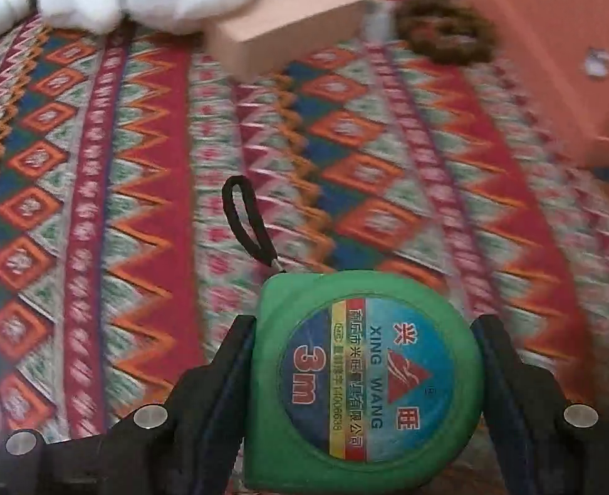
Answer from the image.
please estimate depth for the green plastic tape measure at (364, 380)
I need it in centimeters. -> Close to 9.0 cm.
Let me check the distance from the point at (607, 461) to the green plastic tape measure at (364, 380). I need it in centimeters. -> My estimate is 5.9 cm.
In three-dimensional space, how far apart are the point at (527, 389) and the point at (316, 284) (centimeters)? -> Around 5.9 cm.
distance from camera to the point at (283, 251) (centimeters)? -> Estimated at 18.0 cm.
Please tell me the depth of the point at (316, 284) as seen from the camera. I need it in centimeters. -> The camera is 10.3 cm from the point at (316, 284).
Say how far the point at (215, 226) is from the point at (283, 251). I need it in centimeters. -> It comes to 3.6 cm.
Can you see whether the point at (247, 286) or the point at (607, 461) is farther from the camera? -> That's the point at (247, 286).
